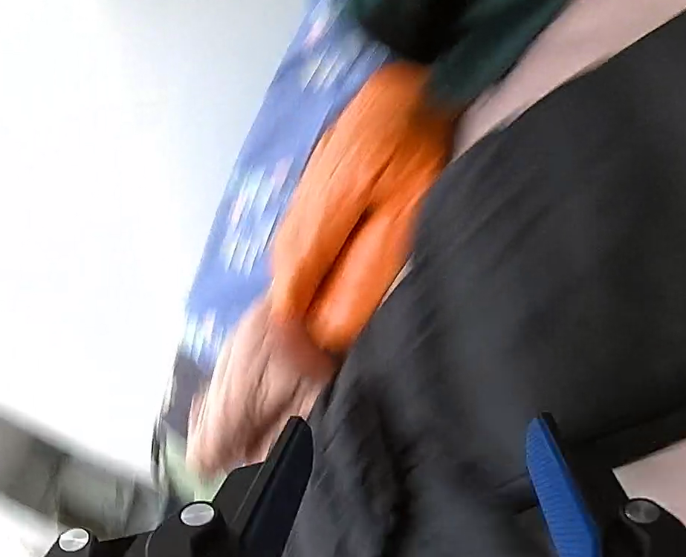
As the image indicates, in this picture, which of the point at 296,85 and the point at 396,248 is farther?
the point at 296,85

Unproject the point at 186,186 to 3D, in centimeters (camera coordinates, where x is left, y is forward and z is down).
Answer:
(55.9, 153.1, -32.4)

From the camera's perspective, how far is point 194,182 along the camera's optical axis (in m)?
1.52

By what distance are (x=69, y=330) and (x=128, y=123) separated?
0.90m

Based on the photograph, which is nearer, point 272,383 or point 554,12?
point 554,12

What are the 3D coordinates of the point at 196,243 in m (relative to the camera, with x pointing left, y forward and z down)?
(0.529, 1.587, -0.127)

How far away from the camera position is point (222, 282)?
1476 millimetres

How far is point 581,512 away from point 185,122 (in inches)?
64.46

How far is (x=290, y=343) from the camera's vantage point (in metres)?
0.49

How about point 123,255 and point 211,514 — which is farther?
point 123,255

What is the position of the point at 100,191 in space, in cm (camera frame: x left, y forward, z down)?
(93.3, 154.9, -33.8)

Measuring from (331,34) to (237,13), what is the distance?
16.39 inches

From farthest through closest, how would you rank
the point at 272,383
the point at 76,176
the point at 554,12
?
the point at 76,176 > the point at 272,383 > the point at 554,12

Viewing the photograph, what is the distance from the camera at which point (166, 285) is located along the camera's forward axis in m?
1.64

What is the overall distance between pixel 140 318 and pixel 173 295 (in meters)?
0.19

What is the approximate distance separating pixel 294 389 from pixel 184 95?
1330mm

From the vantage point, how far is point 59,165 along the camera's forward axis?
1.52 metres

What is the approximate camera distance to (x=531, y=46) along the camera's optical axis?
0.891 feet

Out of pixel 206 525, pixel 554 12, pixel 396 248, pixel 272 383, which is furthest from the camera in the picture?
pixel 272 383

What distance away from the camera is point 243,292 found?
1.45 metres

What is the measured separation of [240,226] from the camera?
4.663 feet

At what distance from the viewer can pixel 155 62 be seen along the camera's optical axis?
1.41m

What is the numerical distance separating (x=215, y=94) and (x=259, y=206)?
1.485 ft
